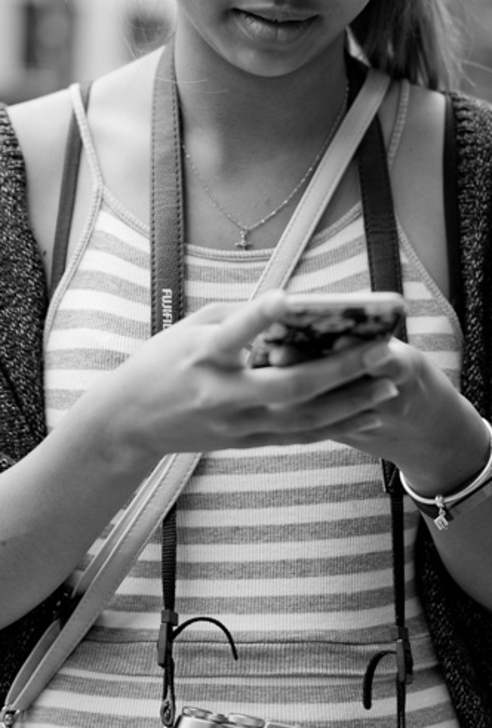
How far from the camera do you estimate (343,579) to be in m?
1.55

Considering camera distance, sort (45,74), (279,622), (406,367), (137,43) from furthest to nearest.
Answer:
1. (45,74)
2. (137,43)
3. (279,622)
4. (406,367)

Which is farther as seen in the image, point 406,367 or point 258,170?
point 258,170

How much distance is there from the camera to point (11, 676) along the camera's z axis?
5.20 feet

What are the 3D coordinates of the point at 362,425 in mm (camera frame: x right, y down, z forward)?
(90, 47, 1315)

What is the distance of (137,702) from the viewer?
5.05ft

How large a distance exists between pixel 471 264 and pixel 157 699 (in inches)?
19.7

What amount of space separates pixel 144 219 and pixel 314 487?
1.00ft

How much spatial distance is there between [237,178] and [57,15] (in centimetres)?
1140

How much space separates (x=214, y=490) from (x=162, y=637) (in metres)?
0.14

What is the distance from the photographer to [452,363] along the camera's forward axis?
1614 millimetres

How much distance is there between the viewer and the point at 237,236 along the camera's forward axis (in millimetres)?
1642

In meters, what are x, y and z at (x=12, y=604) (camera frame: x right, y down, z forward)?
(-0.21, 0.21, 1.53)

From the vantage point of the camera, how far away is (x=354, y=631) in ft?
5.11

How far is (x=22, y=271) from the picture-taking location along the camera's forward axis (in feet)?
5.29

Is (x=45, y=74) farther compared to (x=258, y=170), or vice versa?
(x=45, y=74)

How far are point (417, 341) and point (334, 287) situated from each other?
9 cm

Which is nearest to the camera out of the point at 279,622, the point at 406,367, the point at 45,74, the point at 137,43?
the point at 406,367

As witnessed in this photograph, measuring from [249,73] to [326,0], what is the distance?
115 mm

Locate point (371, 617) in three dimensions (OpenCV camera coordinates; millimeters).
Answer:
(114, 231, 1565)

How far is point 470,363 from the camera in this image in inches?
63.6

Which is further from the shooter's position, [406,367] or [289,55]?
[289,55]

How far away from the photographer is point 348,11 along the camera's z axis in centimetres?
158
